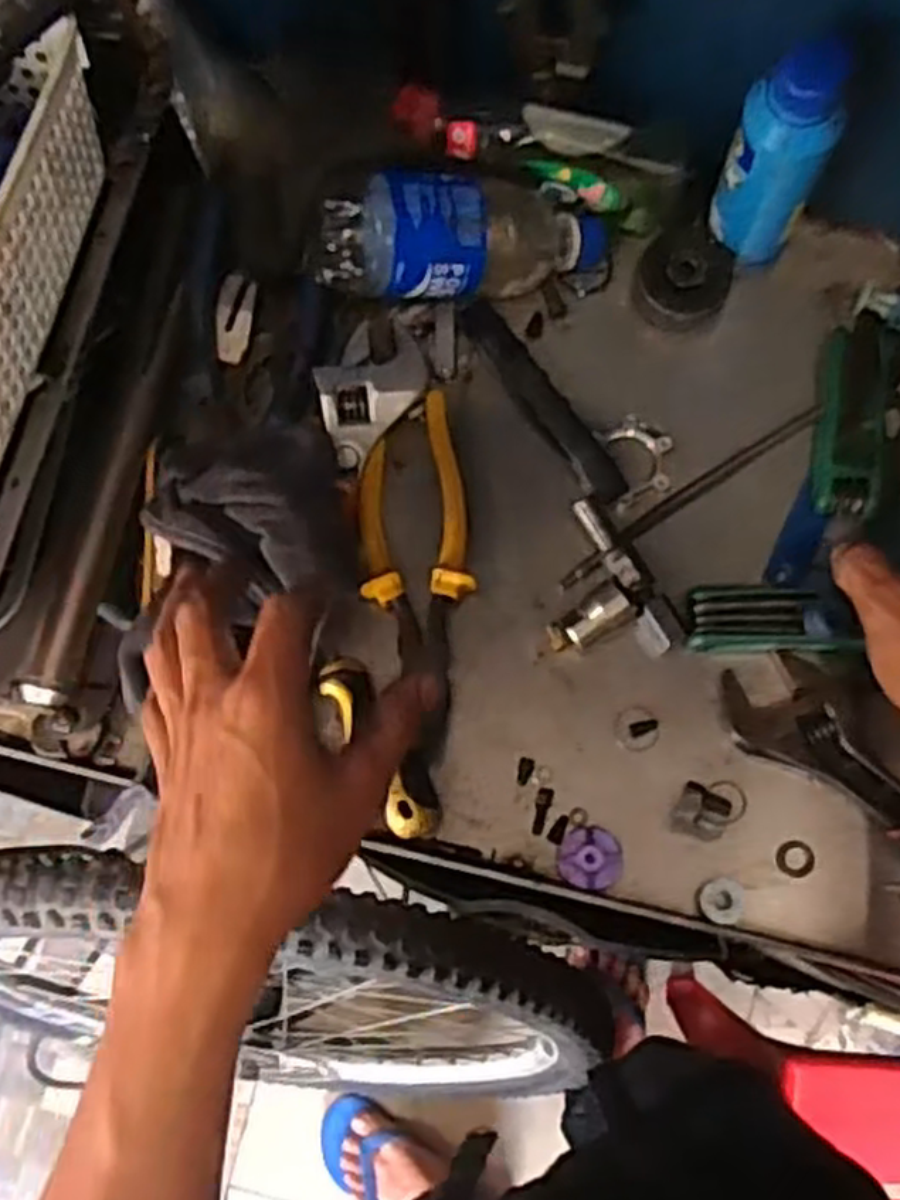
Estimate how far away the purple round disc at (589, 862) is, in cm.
53.9
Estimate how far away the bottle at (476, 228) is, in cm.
57.1
